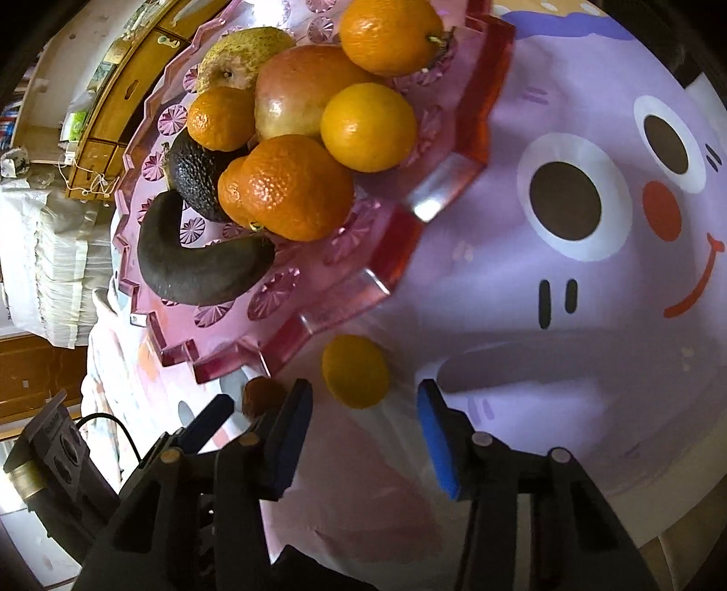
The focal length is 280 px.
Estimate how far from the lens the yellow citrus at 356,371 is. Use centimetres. Approximately 12.3 cm.
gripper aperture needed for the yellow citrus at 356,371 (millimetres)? I'd estimate 32 mm.
